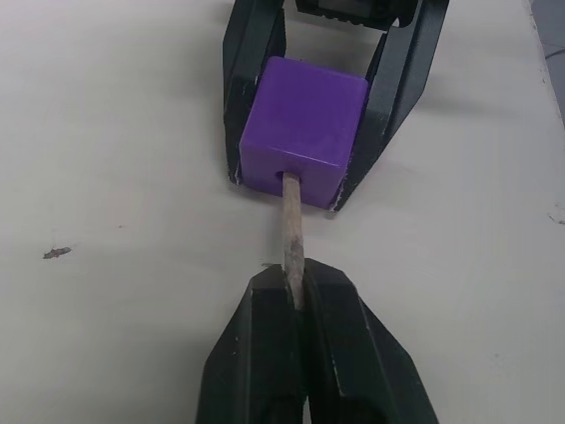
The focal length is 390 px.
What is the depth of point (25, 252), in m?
0.11
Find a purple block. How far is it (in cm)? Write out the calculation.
Pixel: (304, 114)
Edge pixels: (249, 117), (352, 145)
Apparent size = sqrt((352 - 249)^2 + (145 - 117)^2) = 107 px
Physical size: about 2.9 cm
Depth = focal length * physical size / apparent size = 390 * 2.9 / 107 = 10.6 cm
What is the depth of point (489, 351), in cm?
10.3
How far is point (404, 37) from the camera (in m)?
0.11
